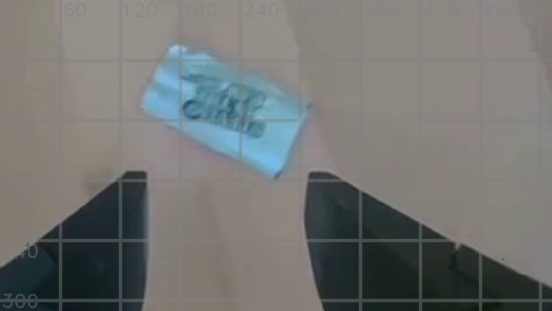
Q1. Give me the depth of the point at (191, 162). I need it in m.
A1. About 0.221 m

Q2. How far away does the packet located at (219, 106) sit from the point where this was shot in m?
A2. About 0.225 m

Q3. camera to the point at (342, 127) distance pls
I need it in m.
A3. About 0.232 m

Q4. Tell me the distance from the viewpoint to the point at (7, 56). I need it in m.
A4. About 0.216 m

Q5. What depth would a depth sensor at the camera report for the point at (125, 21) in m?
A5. About 0.225 m

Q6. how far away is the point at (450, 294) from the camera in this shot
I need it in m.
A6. About 0.068 m

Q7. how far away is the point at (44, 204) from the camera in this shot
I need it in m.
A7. About 0.211 m

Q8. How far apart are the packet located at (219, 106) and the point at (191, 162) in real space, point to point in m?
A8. About 0.025 m

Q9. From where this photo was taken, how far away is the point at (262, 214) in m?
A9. About 0.223 m

